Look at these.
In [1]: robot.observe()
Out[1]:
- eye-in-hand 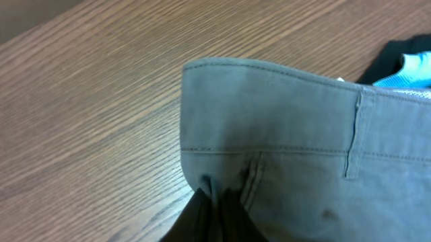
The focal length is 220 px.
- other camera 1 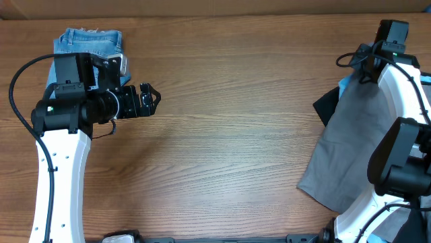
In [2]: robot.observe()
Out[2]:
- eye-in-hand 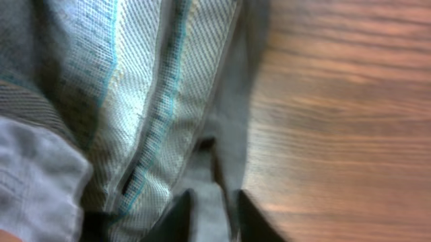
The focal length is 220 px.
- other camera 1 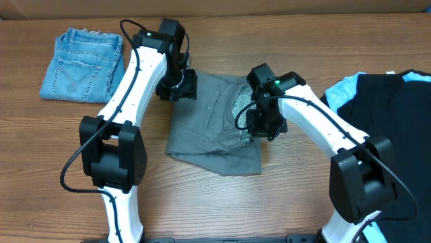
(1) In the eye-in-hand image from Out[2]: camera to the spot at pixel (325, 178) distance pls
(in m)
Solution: 0.160 meters from the camera.
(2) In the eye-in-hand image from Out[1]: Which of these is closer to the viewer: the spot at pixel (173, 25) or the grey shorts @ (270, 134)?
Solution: The grey shorts @ (270, 134) are nearer the lens.
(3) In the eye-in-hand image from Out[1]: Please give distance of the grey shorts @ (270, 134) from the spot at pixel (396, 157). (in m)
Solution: approx 0.121 meters
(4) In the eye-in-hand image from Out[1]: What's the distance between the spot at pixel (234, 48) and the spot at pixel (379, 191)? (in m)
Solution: Around 0.197 meters.
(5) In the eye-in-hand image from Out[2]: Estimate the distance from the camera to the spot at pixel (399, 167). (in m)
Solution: I'd estimate 0.147 meters.
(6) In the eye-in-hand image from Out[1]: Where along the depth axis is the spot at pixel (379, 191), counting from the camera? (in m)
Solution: About 0.200 meters from the camera.
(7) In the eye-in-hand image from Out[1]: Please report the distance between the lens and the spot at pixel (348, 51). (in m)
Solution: Maybe 0.221 meters.
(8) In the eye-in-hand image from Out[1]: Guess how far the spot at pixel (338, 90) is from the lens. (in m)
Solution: Maybe 0.202 meters.
